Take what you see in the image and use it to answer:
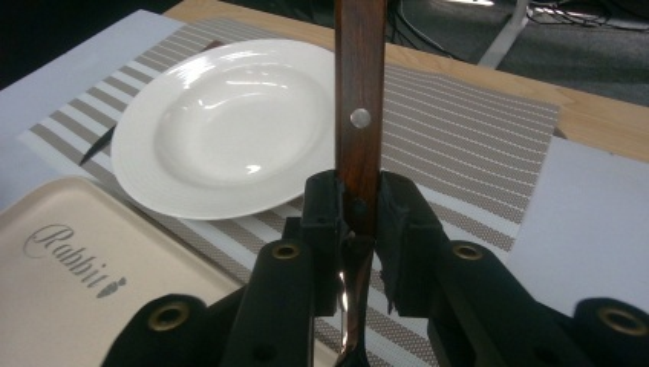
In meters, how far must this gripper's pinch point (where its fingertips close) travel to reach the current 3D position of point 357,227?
0.023

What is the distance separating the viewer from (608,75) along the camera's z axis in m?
1.215

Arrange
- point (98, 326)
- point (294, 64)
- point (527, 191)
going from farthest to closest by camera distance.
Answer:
point (294, 64), point (527, 191), point (98, 326)

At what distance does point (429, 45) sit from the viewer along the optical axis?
144.4 centimetres

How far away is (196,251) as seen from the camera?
0.244 metres

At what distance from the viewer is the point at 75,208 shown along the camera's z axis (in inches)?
10.82

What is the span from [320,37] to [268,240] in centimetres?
30.2

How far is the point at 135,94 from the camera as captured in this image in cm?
36.7

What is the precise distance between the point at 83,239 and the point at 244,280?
0.138 meters

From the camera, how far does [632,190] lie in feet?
0.782

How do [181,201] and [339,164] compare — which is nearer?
[339,164]

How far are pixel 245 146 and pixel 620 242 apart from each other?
0.930ft

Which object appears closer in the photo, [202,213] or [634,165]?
[202,213]

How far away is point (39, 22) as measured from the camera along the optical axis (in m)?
0.510

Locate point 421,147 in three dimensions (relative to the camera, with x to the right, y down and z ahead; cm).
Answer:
(8.3, -3.0, 28.2)

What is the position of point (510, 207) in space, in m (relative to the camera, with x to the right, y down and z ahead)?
(0.134, 0.017, 0.239)

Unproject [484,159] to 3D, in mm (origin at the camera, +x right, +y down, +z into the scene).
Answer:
(130, -19, 268)

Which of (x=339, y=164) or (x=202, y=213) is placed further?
(x=202, y=213)

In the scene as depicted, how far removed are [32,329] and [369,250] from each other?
10.06 inches

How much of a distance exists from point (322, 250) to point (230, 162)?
0.227 m

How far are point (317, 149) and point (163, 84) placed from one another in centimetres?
17.3

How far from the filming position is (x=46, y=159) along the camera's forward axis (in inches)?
12.53

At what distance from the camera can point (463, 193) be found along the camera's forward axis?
0.250 m

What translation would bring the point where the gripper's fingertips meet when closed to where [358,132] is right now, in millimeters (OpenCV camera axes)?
(0, -19, -29)

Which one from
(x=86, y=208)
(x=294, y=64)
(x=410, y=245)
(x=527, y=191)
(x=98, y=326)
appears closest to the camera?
(x=410, y=245)

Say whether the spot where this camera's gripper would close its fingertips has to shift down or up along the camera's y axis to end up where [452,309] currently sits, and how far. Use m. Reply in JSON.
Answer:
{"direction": "down", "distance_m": 0.018}

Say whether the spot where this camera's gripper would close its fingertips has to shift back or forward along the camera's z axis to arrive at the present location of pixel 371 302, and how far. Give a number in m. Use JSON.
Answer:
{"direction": "forward", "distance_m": 0.097}
